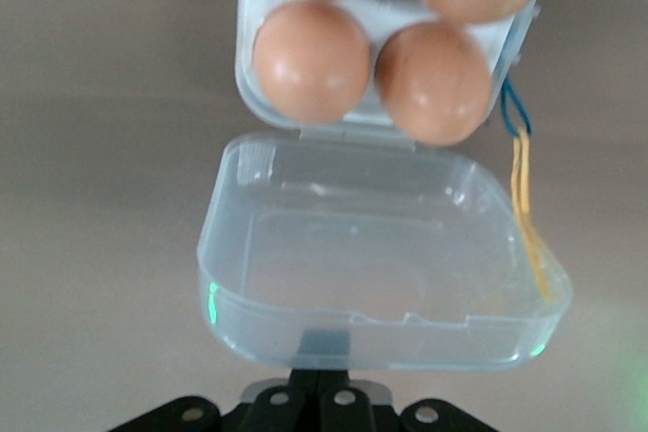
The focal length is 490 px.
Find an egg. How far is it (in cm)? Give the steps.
Location: (436, 84)
Endpoints: (407, 27), (463, 139)
Span in the image = sqrt((463 - 407)^2 + (139 - 27)^2) = 125 px
True span ≈ 4.8 cm
Distance from the camera = focal length * true span / span in the image = 490 * 4.8 / 125 = 18.8 cm
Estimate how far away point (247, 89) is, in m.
0.197
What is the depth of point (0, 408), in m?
0.374
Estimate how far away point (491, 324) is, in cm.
15.3
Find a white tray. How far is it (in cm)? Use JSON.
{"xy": [390, 4], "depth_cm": 18.1}
